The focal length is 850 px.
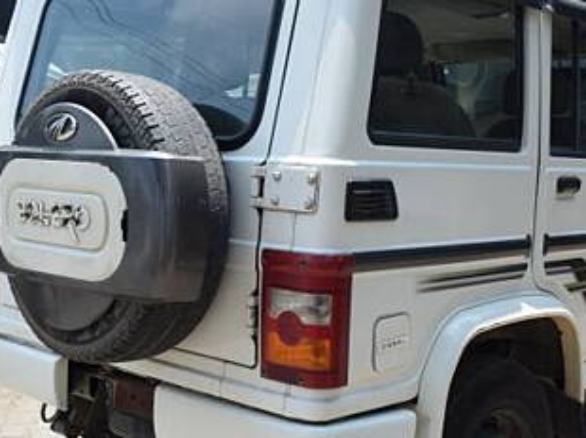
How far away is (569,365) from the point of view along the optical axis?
3227 millimetres

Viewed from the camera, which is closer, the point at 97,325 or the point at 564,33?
the point at 97,325

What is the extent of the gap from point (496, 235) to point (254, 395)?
3.33ft

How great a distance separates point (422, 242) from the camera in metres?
2.61

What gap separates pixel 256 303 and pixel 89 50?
1.32 meters

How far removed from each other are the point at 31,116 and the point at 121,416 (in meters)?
1.10

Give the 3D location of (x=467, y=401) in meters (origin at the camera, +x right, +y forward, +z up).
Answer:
(0.60, 2.84, -0.63)

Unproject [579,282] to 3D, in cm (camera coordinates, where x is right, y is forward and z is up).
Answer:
(113, 327, -25)

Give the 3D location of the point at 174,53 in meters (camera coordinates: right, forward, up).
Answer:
(-0.39, 2.94, 0.55)

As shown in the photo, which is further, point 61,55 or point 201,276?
point 61,55

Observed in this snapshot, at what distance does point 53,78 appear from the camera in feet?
11.1

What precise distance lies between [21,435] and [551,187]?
10.9ft

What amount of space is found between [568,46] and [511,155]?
0.60 m

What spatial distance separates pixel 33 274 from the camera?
8.96 ft

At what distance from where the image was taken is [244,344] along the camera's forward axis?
2.52 m

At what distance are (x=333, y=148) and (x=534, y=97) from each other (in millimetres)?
1038

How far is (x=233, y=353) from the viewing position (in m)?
2.55

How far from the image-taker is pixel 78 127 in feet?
8.56

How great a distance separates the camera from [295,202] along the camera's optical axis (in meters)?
2.39

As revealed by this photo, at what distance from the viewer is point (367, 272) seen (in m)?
2.42

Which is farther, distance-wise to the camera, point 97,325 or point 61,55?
point 61,55
